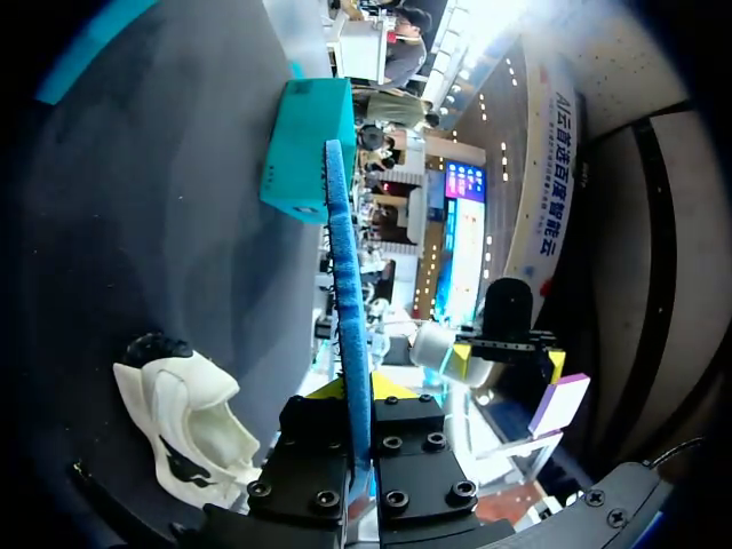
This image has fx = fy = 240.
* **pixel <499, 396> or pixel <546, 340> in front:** pixel <546, 340>
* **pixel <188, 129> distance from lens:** 18.0 cm
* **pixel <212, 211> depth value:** 27.6 cm
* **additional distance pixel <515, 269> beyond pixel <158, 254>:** 558.4 cm
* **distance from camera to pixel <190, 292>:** 25.0 cm
